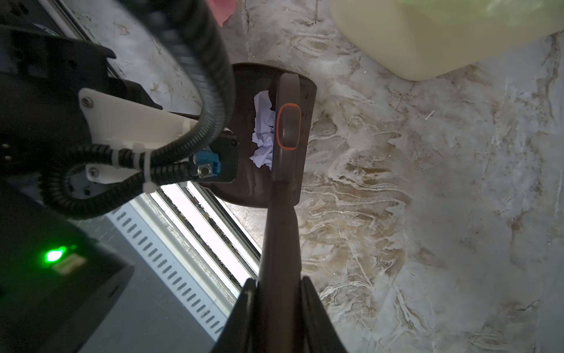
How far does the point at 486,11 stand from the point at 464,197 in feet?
0.82

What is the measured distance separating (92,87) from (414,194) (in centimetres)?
36.9

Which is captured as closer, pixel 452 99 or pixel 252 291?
pixel 252 291

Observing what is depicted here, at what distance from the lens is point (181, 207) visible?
11.39 inches

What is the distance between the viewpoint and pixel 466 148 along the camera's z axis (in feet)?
0.95

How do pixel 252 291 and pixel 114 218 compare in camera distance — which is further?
pixel 114 218

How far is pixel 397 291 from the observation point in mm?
311

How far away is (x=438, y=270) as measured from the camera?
1.014 ft

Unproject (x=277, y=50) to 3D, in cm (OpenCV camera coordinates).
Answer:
(0.0, -15.8, 26.9)

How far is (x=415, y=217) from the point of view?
29.9 cm

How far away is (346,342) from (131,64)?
50.2 cm

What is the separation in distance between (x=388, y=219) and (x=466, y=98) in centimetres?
19.3

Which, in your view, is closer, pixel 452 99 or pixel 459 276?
pixel 452 99

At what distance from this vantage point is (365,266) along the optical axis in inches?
12.03

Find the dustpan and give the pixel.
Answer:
[253, 183]

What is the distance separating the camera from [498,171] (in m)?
0.29

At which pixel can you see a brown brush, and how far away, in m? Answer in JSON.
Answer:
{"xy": [287, 128], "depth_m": 0.138}

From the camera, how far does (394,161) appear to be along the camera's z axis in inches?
11.37

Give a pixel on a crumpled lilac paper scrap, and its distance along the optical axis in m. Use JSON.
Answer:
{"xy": [264, 131], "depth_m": 0.248}

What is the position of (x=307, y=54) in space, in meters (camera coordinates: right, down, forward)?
(0.042, -0.154, 0.270)
